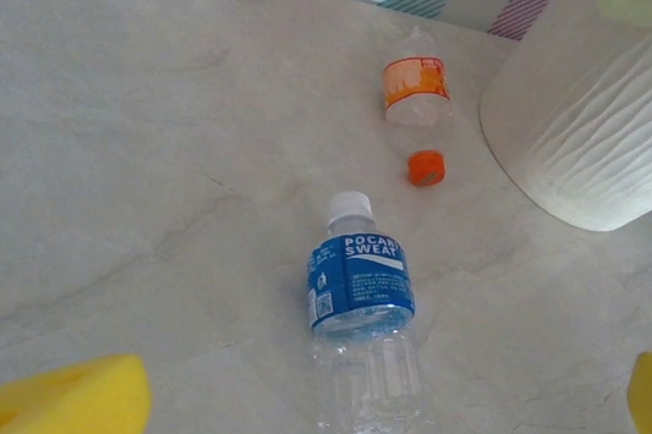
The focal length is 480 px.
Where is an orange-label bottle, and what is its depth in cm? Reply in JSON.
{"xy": [411, 75], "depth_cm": 42.3}
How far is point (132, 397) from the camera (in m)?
0.088
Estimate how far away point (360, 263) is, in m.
0.276
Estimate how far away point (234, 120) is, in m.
0.370
